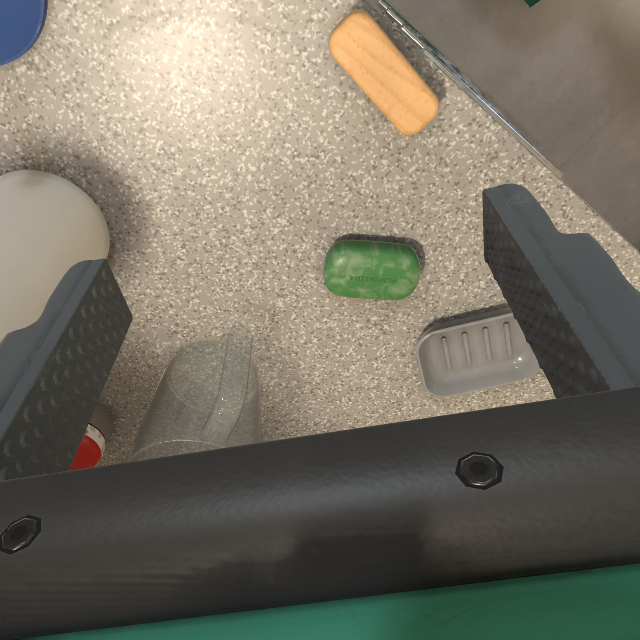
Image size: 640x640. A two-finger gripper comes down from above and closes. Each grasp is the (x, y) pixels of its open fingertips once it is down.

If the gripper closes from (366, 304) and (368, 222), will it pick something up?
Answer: Yes

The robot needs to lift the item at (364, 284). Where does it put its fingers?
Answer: [[364, 300], [375, 227]]

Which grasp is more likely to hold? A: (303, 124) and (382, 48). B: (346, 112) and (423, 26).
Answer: B

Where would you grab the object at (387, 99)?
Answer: [[353, 97], [411, 38]]

